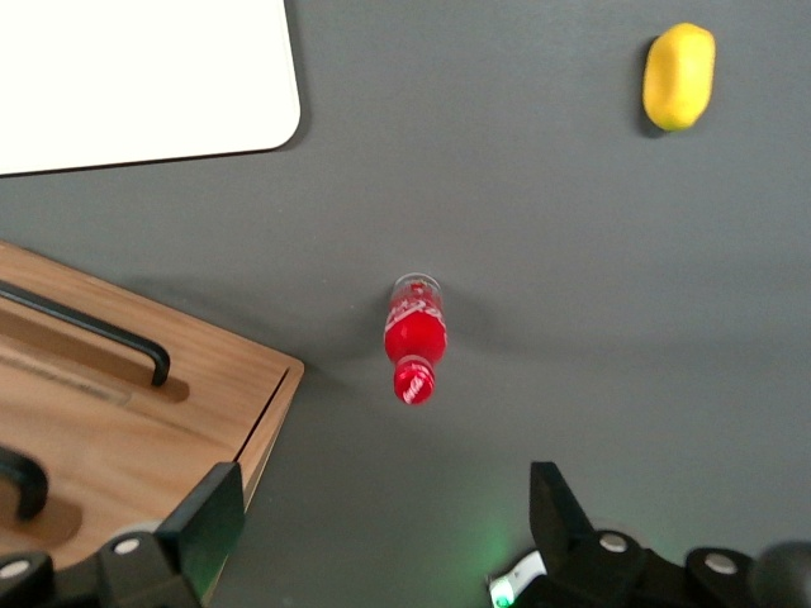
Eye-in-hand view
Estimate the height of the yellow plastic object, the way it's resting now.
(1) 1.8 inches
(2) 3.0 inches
1
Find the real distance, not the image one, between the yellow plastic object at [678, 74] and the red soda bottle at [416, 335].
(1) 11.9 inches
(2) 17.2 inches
1
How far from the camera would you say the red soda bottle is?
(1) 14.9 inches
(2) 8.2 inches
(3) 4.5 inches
1
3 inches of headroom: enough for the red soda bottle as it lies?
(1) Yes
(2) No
2
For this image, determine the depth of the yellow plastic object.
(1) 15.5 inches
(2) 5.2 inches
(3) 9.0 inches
1
